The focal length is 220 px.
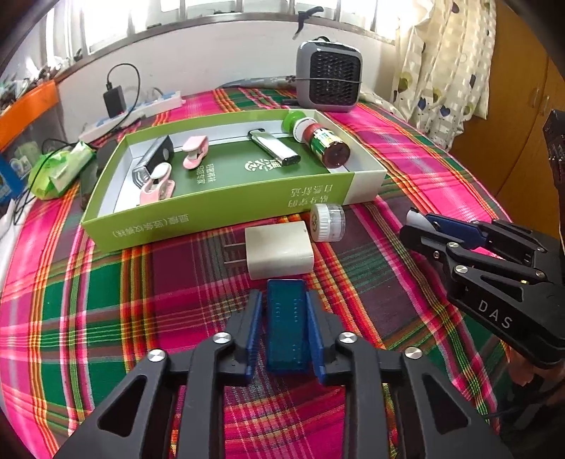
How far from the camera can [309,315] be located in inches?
3.85

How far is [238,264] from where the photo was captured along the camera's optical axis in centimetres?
14.0

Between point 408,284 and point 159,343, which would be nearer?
point 159,343

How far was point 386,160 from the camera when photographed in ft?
0.770

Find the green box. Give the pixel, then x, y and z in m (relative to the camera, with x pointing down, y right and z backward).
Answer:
(212,215), at (-0.016, -0.046, -0.138)

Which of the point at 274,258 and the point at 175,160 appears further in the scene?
the point at 175,160

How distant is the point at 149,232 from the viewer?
13.0 centimetres

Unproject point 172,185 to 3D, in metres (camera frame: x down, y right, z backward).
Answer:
(-0.049, -0.097, -0.172)

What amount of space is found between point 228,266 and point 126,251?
8.8cm

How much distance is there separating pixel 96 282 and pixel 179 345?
9.1 centimetres

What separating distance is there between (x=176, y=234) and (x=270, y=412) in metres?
0.128

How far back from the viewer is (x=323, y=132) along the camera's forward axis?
199 millimetres

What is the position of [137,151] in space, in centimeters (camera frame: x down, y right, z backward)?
(-10.3, -16.9, -19.9)

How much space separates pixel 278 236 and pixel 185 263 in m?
0.067

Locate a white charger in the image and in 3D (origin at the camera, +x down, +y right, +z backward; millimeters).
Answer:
[281,252], at (7, 0, -124)

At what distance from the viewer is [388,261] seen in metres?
0.147

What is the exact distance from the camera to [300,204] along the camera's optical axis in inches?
6.17

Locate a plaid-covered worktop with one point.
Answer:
[88, 300]

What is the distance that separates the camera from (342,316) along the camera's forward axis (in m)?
0.121

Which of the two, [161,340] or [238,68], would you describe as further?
[238,68]
